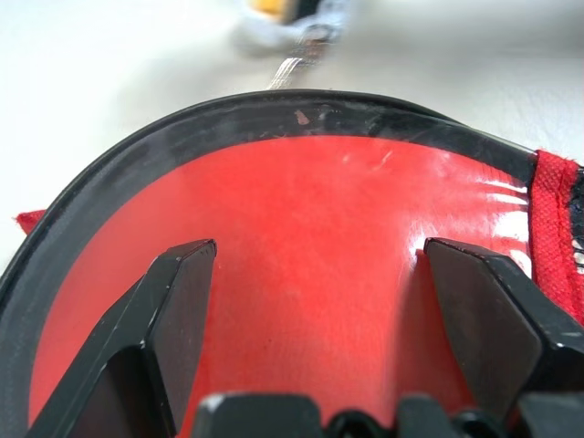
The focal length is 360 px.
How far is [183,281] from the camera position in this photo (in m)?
0.077

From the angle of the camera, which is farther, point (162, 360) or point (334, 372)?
point (334, 372)

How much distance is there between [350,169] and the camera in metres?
0.125

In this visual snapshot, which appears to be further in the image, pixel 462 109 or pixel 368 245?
pixel 462 109

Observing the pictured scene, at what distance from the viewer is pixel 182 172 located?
12.9 cm

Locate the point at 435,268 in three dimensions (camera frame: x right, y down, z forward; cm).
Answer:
(4.0, 1.3, 10.0)

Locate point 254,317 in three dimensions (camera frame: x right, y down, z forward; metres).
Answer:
(-0.011, 0.026, 0.101)

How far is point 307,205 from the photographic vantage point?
0.391 feet

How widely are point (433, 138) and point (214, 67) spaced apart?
114 millimetres

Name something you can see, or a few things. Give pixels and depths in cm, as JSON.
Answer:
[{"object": "red paddle", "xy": [301, 265], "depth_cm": 10.7}]

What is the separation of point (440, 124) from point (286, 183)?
5.9 cm

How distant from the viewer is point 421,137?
127 mm

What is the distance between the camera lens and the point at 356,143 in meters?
0.130

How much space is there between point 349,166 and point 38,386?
0.114 metres

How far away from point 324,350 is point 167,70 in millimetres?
162

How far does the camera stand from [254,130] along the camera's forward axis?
135 mm

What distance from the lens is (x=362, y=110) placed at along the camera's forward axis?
0.135 m
